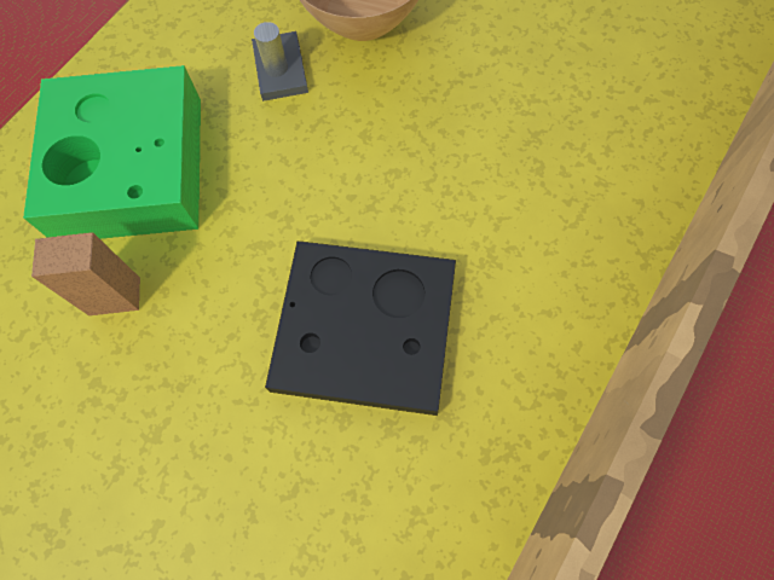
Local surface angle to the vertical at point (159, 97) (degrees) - 90°
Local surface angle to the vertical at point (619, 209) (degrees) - 90°
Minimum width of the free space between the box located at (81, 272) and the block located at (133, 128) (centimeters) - 4.6 cm
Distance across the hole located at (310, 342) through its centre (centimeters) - 1.8 cm
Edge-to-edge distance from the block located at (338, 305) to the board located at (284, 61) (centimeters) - 18.3 cm
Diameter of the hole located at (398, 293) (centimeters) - 4.7 cm
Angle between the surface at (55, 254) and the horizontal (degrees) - 0°
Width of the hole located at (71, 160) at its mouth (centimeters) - 5.5 cm
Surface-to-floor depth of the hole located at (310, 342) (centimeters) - 1.2 cm
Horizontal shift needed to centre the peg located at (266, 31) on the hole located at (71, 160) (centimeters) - 22.5 cm
